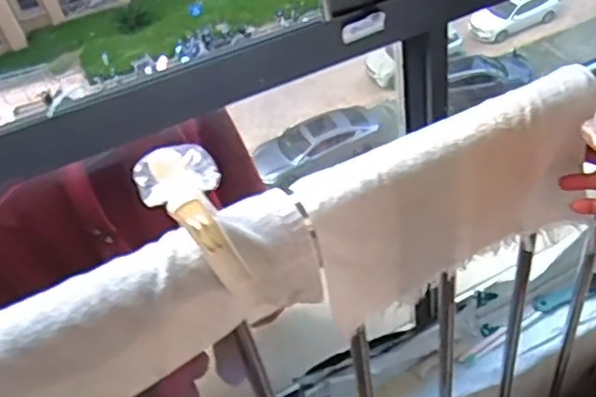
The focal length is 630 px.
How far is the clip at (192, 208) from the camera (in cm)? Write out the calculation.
Edges: (133, 166), (249, 283)
Physical span ≈ 14.0 cm
Span in pixels = √((249 − 133)² + (283 − 166)²) = 165 px
Distance from the camera = focal length × physical span / span in pixels = 630 × 14.0 / 165 = 53.5 cm
